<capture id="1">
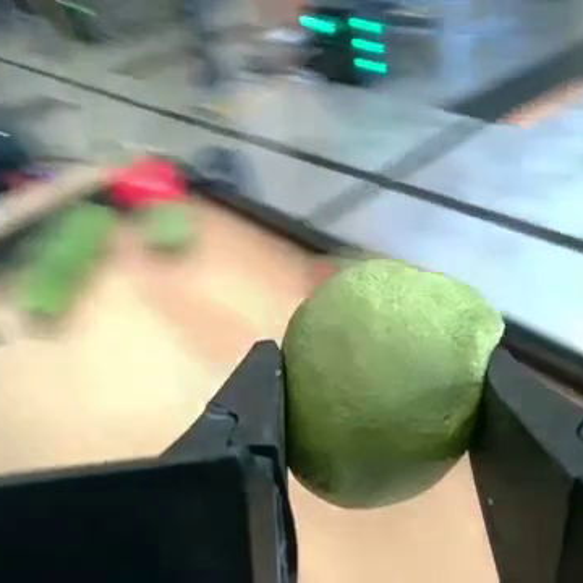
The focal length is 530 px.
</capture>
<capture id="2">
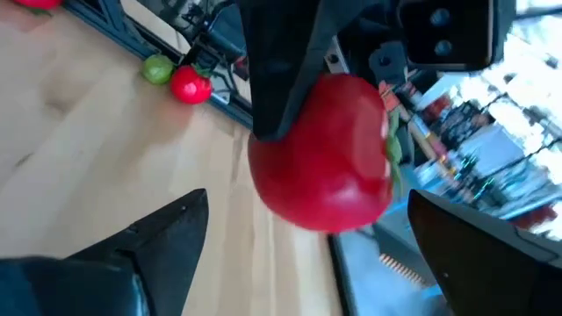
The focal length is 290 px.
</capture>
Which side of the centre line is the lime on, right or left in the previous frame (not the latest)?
right
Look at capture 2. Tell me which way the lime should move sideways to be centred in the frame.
right
